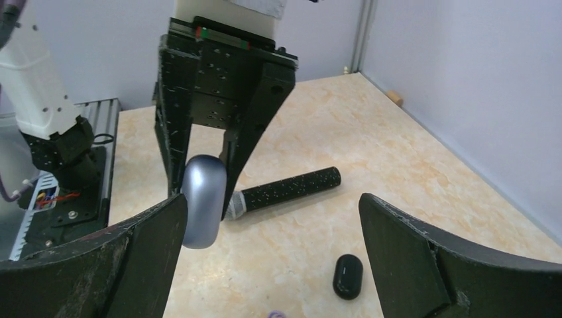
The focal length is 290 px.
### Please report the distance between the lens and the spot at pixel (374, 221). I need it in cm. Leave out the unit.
12.6

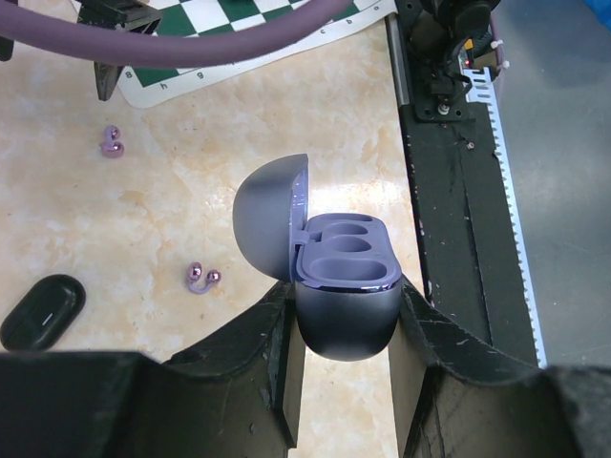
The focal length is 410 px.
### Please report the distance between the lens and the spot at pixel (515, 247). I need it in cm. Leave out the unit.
45.1

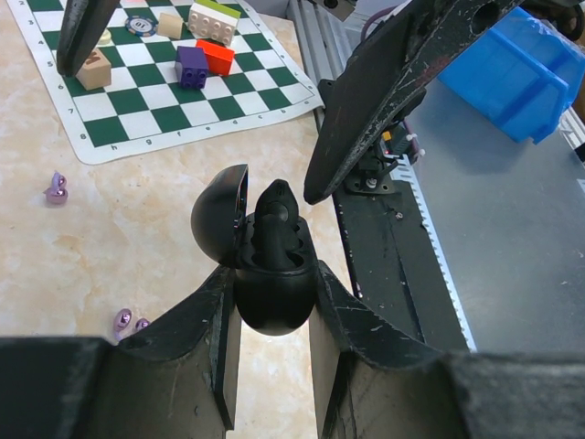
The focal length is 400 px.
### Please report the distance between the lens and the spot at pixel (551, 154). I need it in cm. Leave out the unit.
70.3

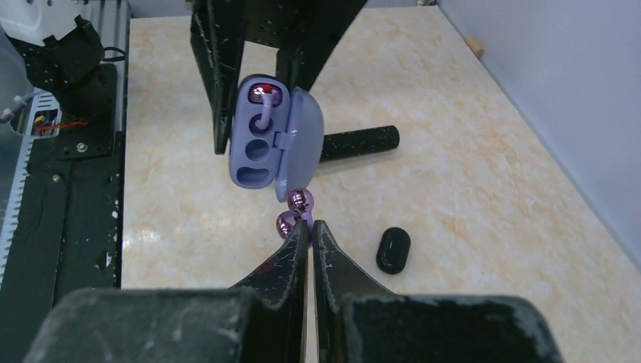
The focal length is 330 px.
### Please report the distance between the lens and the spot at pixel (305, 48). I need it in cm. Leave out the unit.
17.0

